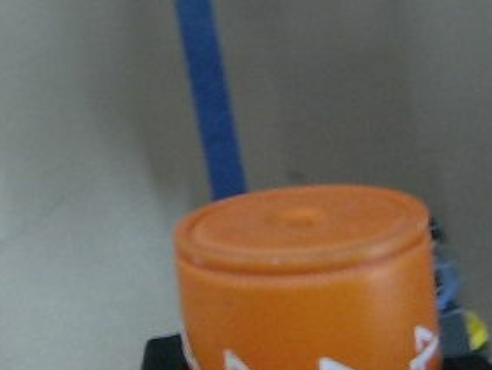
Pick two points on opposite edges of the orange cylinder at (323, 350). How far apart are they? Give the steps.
True size ≈ 4.2 cm
Endpoints: (189, 363), (437, 340)
Size in the image = √((437 - 189)² + (363 - 340)²) = 249 px
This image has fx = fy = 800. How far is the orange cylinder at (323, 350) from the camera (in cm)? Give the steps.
Distance from the camera = focal length × true size / size in the image = 800 × 4.2 / 249 = 13.5 cm
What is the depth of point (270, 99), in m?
0.218
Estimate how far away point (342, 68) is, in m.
0.218
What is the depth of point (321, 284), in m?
0.124
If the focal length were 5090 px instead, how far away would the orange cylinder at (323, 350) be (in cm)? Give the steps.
Distance from the camera = focal length × true size / size in the image = 5090 × 4.2 / 249 = 85.9 cm
